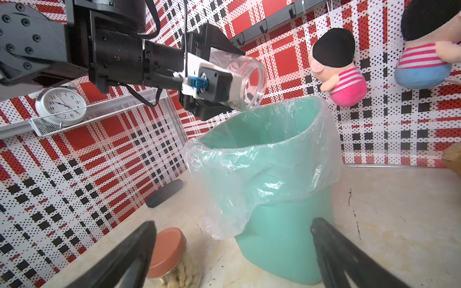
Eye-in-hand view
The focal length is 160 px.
Q1. Lateral shift needed to align the end effector with the terracotta brown lid?
A1. 12.0 cm left

Q2. does the gripper need to shift left to line up with the teal bin @ (x=266, y=162)
True or false?
A2. false

Q3. Across and up/down, how far is the jar @ (x=175, y=271) from where the TCP is pointing?
A3. 10.4 cm left and 23.9 cm down

Q4. How much reach is still needed along the approach axis to get level with the jar @ (x=175, y=271)?
A4. 10.0 cm

Q5. Depth estimate for the terracotta brown lid, please.
A5. 31.0 cm

